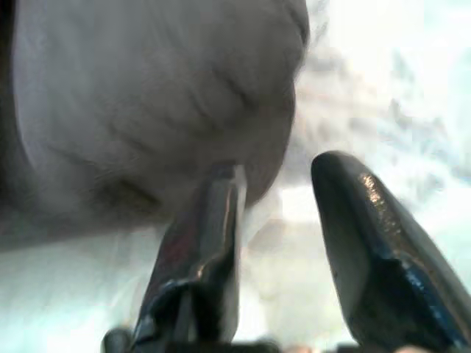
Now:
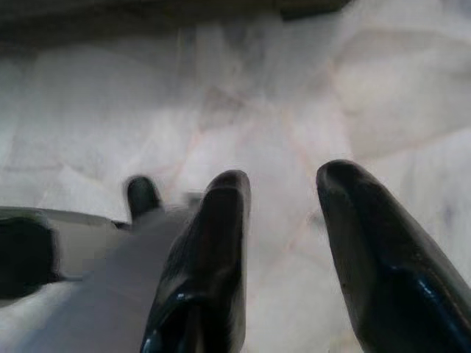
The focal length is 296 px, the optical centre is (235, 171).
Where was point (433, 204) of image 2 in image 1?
out of view
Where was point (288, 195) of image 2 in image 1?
out of view
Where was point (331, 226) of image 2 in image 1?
on the gripper
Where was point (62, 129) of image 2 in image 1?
[6, 328]
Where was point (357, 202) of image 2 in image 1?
on the gripper
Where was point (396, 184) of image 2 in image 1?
out of view
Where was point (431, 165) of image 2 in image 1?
out of view
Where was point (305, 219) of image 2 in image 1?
out of view
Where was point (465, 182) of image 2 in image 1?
out of view
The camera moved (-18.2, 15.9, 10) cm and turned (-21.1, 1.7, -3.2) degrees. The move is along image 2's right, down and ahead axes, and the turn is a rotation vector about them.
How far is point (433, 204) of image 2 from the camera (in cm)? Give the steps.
In image 1: out of view, so can't triangulate
Estimated depth: about 59.0 cm
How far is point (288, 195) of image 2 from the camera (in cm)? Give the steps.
In image 1: out of view, so can't triangulate
Estimated depth: about 60.7 cm
